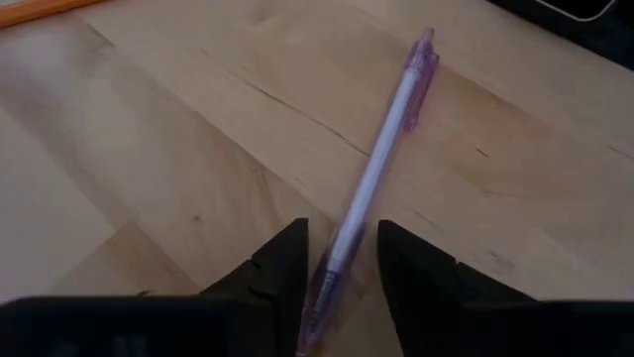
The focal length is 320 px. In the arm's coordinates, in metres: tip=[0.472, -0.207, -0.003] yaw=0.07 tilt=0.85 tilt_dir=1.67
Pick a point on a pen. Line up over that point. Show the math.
Pen: pixel (324, 292)
Spot straight below the gripper: (348, 238)
Error right in the picture ≈ -0.008 m
Error up in the picture ≈ -0.018 m
Picture right, in the arm's axes = (cos(yaw), sin(yaw)) = (cos(0.07), sin(0.07)) = (0.998, 0.070)
Picture up, in the arm's axes = (-sin(yaw), cos(yaw)) = (-0.070, 0.998)
Move = error right × picture right + error up × picture up = -0.008 × (0.998, 0.070) + (-0.018) × (-0.070, 0.998) = (-0.007, -0.019) m
Goal = tip + move = (0.472, -0.207) + (-0.007, -0.019) = (0.465, -0.226) m
Distance to move = √((-0.007)² + (-0.019)²) = 0.02025 m
Lined up already (within 0.02 m)? 0.02025 ≥ 0.02, so no
